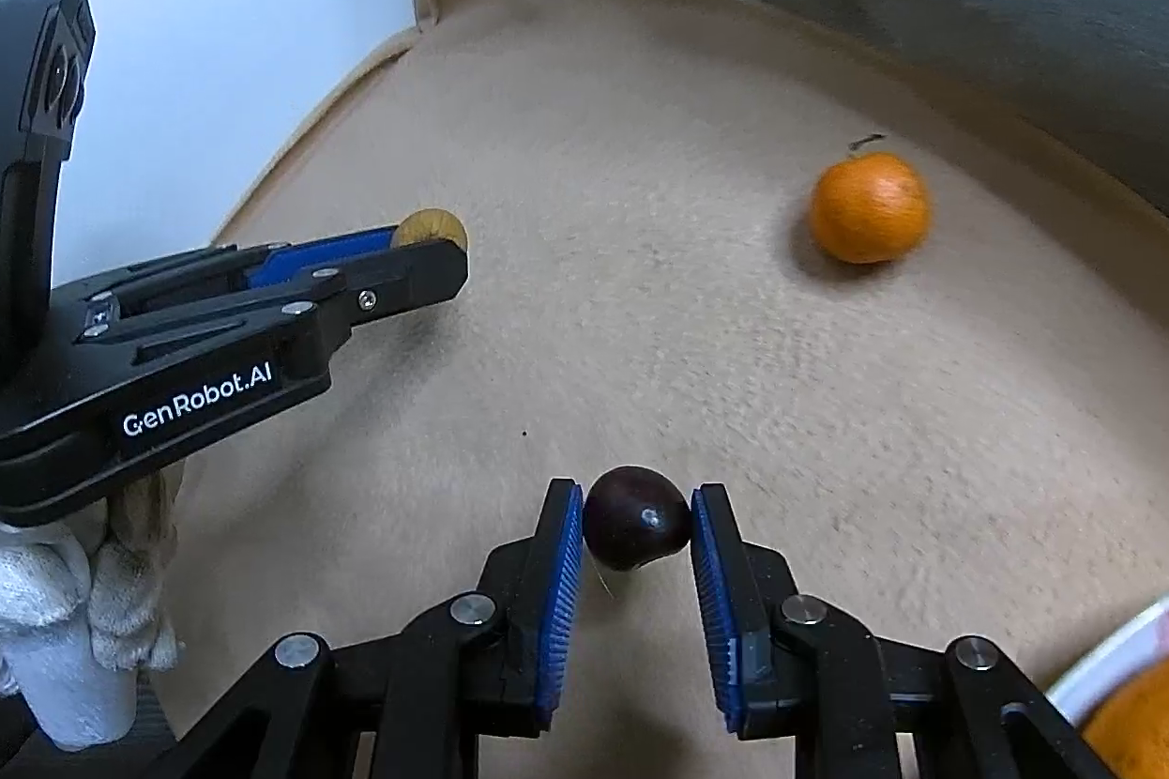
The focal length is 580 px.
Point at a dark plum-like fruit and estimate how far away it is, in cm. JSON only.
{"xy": [636, 530], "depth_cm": 11.8}
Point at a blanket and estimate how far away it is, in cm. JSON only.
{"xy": [955, 436], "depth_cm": 14.8}
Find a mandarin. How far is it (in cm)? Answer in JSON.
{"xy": [868, 208], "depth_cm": 15.0}
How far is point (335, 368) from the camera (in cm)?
22.1
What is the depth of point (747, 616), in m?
0.079
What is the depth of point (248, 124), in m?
0.245
